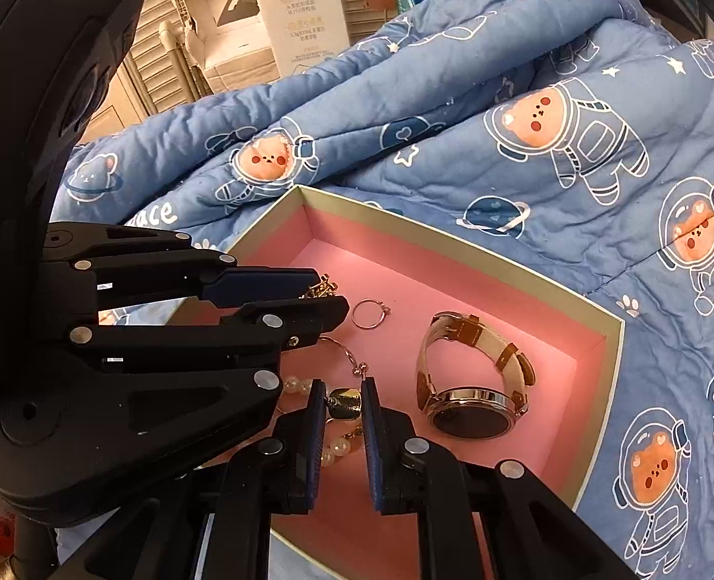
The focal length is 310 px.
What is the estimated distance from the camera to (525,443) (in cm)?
12.7

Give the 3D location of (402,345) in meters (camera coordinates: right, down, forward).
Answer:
(0.025, 0.030, 0.167)

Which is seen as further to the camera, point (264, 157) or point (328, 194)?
point (264, 157)

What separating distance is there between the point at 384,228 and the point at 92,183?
9.44 inches

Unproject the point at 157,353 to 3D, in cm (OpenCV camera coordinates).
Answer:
(-5.1, 1.6, 6.6)

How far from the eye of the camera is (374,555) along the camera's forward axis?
0.346 ft

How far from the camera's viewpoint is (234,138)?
0.734ft

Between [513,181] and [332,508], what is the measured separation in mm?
223

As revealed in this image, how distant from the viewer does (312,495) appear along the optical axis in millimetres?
65

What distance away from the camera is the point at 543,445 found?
125 millimetres

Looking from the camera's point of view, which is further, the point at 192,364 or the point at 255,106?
the point at 255,106

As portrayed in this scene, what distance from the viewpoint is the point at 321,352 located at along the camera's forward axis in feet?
0.557

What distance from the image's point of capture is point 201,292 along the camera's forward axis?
115mm

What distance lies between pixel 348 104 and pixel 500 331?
7.07 inches

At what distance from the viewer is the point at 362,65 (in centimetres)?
23.0

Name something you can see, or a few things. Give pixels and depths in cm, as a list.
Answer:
- gold earring (345,404): 11.7 cm
- watch (472,376): 15.2 cm

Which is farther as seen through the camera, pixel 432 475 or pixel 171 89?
pixel 171 89

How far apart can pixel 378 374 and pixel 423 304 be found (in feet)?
0.160
